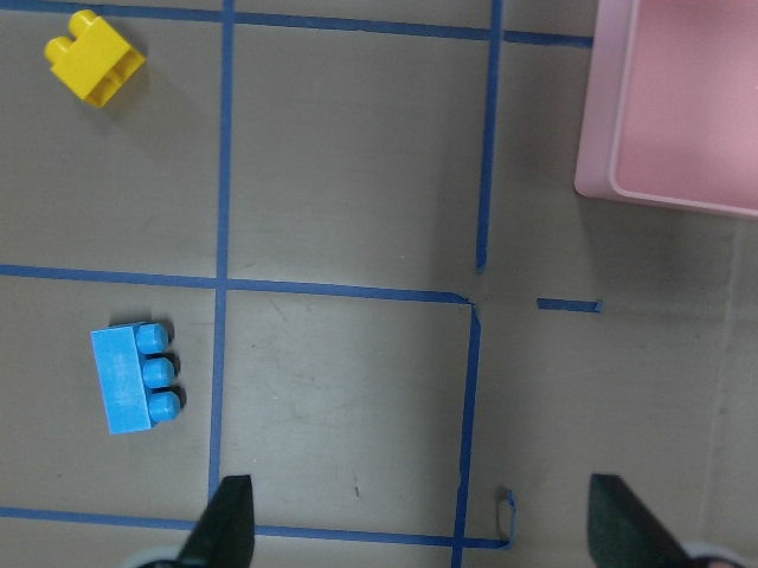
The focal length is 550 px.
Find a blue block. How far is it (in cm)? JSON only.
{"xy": [133, 367], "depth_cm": 49.0}
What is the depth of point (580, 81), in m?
0.501
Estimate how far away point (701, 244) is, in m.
0.515
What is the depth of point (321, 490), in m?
0.533
